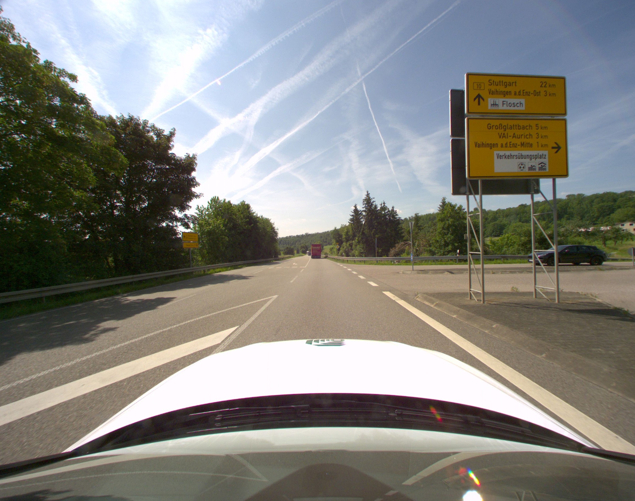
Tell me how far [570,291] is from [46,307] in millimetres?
17073

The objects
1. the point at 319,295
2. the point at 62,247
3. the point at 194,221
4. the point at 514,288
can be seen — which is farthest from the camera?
the point at 194,221

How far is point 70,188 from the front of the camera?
37.1 feet

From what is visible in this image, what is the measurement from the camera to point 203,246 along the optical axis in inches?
1086

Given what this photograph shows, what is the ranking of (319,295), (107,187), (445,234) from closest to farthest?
(319,295) < (107,187) < (445,234)

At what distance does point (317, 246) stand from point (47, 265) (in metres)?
54.3

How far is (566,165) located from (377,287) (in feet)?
21.3

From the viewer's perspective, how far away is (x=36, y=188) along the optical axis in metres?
9.50

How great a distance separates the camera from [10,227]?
8.48 meters

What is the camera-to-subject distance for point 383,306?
20.6ft

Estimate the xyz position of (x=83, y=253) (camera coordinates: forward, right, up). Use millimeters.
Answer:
(14376, -14415, -245)

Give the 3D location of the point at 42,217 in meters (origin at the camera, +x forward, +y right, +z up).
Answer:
(10.08, -11.85, 1.34)

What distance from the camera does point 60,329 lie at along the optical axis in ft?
17.2

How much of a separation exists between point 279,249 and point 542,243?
211ft

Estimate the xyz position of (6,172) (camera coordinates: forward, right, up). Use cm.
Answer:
(808, -1072, 259)

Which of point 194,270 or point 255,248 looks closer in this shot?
point 194,270

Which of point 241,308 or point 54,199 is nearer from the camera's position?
point 241,308

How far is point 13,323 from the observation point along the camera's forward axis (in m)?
6.14

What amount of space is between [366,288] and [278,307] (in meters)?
4.09

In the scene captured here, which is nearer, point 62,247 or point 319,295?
point 319,295

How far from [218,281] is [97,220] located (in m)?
6.84

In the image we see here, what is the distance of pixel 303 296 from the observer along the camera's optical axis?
25.9ft

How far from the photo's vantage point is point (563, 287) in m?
9.20
